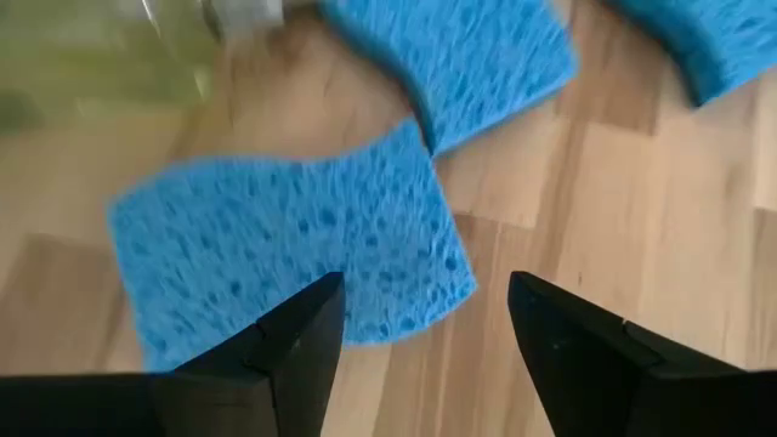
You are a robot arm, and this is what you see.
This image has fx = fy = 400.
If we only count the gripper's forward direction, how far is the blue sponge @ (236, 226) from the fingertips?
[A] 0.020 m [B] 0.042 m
A
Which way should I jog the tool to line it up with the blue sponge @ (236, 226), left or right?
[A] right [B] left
B
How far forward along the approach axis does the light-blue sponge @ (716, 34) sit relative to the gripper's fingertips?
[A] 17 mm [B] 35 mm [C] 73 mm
C
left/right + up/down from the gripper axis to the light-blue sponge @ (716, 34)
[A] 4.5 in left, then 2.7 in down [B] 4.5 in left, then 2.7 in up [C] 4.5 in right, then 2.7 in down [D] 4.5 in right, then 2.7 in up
D
